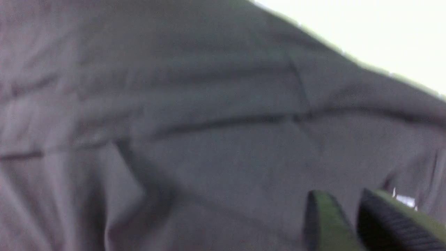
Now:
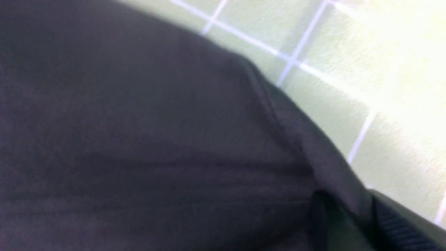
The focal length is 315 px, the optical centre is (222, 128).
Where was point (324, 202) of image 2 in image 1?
on the gripper
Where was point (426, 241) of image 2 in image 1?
on the gripper
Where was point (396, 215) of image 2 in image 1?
on the gripper
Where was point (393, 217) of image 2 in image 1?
on the gripper
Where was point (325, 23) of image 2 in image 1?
out of view
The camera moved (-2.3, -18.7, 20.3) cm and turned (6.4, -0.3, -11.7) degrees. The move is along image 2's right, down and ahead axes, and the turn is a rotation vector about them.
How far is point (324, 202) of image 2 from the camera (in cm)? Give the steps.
In image 1: it moves with the camera, so can't triangulate
Depth by eye ≈ 10.5 cm
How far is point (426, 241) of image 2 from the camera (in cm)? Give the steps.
In image 1: it moves with the camera, so can't triangulate
Depth by eye ≈ 8.4 cm
